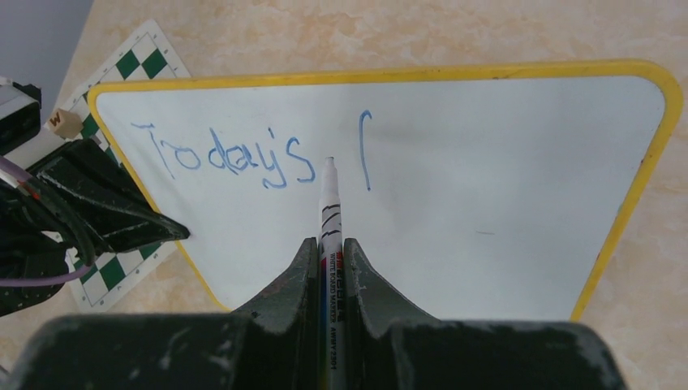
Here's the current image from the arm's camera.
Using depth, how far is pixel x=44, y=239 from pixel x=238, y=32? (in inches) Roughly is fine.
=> 14 inches
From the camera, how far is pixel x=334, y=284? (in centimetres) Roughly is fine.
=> 12 centimetres
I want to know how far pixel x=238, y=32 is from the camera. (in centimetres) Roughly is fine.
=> 49 centimetres
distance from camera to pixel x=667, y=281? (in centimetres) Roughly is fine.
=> 31 centimetres
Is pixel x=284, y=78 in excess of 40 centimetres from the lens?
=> no
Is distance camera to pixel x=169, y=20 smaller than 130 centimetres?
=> yes
